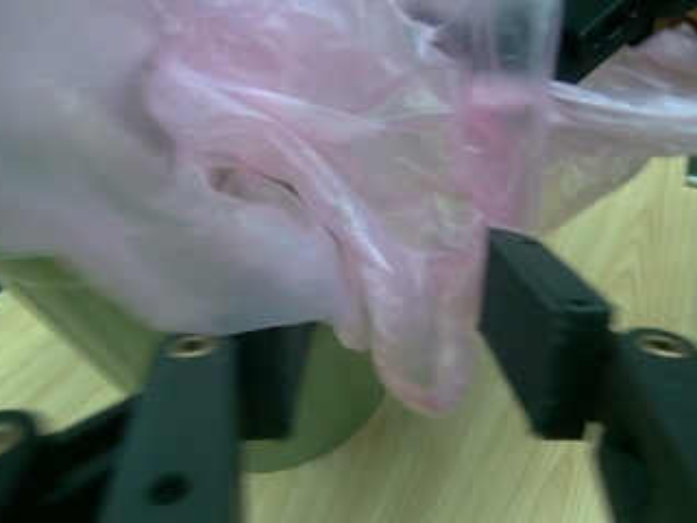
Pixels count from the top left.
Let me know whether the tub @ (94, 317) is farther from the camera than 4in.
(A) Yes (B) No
A
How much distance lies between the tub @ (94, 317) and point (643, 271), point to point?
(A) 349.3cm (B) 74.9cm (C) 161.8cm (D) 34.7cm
D
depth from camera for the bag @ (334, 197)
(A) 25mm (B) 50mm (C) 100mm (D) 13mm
C
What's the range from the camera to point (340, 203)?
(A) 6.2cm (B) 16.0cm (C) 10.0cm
C
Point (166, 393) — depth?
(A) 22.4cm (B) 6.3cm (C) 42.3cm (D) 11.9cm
B
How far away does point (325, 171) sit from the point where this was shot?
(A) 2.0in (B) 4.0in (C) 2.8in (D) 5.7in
B
